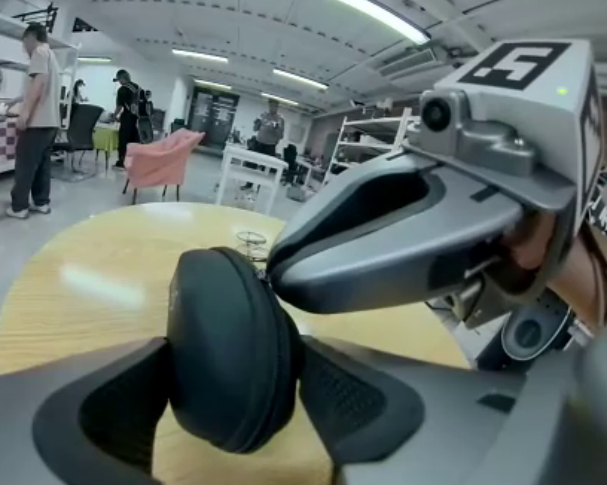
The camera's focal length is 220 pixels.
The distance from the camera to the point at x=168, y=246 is 0.27 meters.
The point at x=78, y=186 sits 1.69 meters from the camera.
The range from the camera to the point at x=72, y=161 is 1.92 meters.
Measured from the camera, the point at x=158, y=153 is 1.65 meters away.
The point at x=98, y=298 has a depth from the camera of 0.15 meters.
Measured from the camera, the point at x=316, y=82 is 4.21 meters away.
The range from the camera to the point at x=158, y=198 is 2.23 meters.
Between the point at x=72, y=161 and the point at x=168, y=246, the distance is 3.55 meters.
